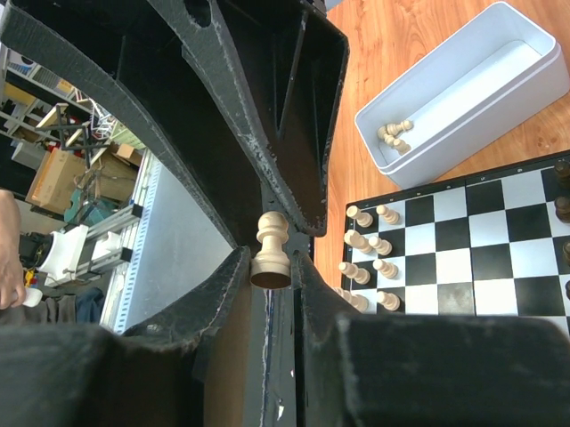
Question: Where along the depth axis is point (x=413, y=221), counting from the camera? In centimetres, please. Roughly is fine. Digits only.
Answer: 40

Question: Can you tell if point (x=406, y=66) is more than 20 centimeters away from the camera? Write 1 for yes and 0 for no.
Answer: 1

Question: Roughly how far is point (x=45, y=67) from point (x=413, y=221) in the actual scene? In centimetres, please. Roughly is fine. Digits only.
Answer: 35

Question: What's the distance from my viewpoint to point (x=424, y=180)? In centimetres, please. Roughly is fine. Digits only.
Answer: 42

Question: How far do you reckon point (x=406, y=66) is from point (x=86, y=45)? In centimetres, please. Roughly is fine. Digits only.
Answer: 47

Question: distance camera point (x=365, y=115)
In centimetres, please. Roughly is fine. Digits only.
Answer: 45

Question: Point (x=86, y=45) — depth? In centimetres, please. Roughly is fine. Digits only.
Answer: 13

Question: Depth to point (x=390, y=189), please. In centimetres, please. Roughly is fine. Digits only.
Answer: 45

